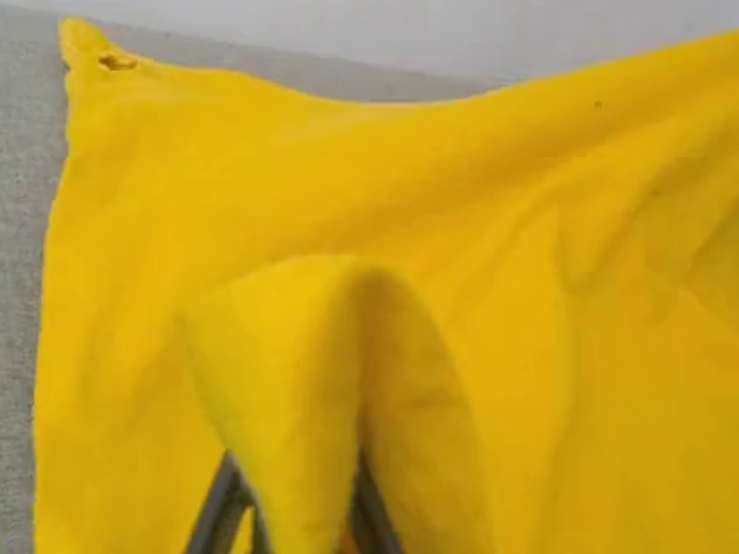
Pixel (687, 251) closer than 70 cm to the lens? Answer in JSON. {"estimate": true}
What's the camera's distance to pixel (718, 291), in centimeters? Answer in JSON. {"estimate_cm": 35}
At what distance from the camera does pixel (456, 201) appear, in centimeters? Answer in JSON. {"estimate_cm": 30}
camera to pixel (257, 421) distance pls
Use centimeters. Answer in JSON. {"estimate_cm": 8}
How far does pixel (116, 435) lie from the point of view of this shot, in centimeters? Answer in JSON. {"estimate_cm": 20}
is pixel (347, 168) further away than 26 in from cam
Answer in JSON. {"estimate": false}
